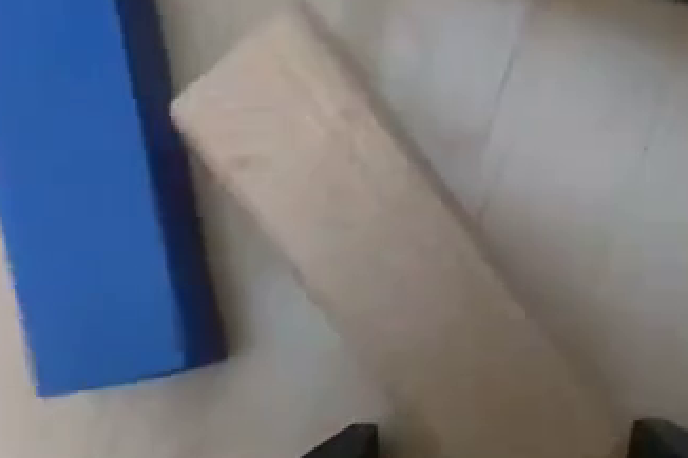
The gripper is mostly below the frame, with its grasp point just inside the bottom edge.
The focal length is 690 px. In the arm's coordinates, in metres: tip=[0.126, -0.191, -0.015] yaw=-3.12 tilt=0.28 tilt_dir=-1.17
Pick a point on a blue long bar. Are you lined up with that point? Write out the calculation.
Blue long bar: at (85, 159)
Going straight down, the gripper lands at: (508, 448)
Error right in the image ~ -0.061 m
Error up in the image ~ 0.044 m
Image right, in the arm's axes = (cos(yaw), sin(yaw)) = (cos(-3.12), sin(-3.12)) = (-1.000, -0.022)
Image up, in the arm's axes = (-sin(yaw), cos(yaw)) = (0.022, -1.000)
Move = error right * image right + error up * image up = -0.061 * (-1.000, -0.022) + 0.044 * (0.022, -1.000) = (0.062, -0.043) m
New position = tip + move = (0.126, -0.191) + (0.062, -0.043) = (0.188, -0.234) m
Distance to move = sqrt(0.062**2 + (-0.043)**2) = 0.075 m
Lined up (within 0.02 m)? 0.075 >= 0.02, so no
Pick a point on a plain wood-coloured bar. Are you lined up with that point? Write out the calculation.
Plain wood-coloured bar: at (380, 264)
Going straight down, the gripper lands at: (508, 448)
Error right in the image ~ -0.018 m
Error up in the image ~ 0.029 m
Image right, in the arm's axes = (cos(yaw), sin(yaw)) = (cos(-3.12), sin(-3.12)) = (-1.000, -0.022)
Image up, in the arm's axes = (-sin(yaw), cos(yaw)) = (0.022, -1.000)
Move = error right * image right + error up * image up = -0.018 * (-1.000, -0.022) + 0.029 * (0.022, -1.000) = (0.019, -0.029) m
New position = tip + move = (0.126, -0.191) + (0.019, -0.029) = (0.145, -0.220) m
Distance to move = sqrt(0.019**2 + (-0.029)**2) = 0.035 m
Lined up (within 0.02 m)? 0.035 >= 0.02, so no
